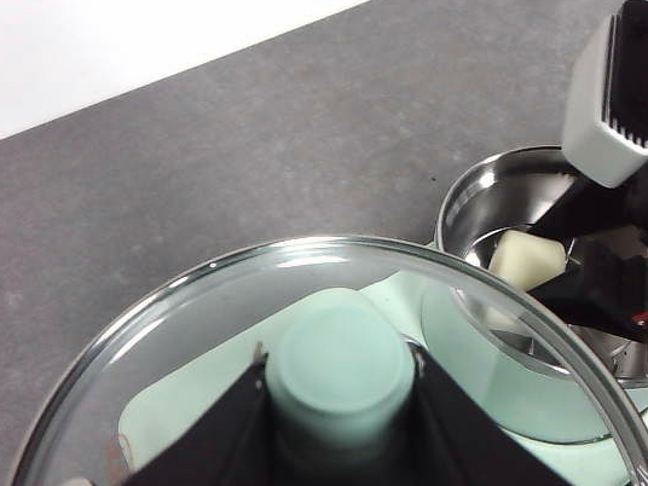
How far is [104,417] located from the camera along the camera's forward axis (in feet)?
0.528

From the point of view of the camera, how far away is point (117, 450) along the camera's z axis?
160mm

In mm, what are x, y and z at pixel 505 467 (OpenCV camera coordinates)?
(25, 31, 75)

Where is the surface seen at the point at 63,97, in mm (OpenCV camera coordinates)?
(-267, -150, 574)

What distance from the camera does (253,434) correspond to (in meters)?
0.089

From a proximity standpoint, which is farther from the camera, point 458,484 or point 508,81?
point 508,81

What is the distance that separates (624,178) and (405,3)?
1.863 feet

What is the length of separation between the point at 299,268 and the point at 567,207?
165mm

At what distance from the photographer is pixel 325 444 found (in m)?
0.095

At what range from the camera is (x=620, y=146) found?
0.196m

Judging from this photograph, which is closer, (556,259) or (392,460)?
(392,460)

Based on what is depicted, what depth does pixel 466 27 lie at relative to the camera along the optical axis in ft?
2.177

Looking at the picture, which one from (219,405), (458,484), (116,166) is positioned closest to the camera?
(458,484)

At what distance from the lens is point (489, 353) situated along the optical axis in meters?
0.190

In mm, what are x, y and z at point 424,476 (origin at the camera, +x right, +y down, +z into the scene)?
(17, 40, 95)

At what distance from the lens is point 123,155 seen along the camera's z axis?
21.57 inches

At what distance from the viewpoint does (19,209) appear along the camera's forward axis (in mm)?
507

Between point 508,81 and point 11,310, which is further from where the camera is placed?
point 508,81

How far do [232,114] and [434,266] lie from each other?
44.0 cm

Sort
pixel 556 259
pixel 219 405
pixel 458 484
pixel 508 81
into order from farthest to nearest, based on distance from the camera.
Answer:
pixel 508 81, pixel 556 259, pixel 219 405, pixel 458 484

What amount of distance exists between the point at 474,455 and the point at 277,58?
615 mm

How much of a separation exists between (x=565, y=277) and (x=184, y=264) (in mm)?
312

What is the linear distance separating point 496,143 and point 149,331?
0.452 m
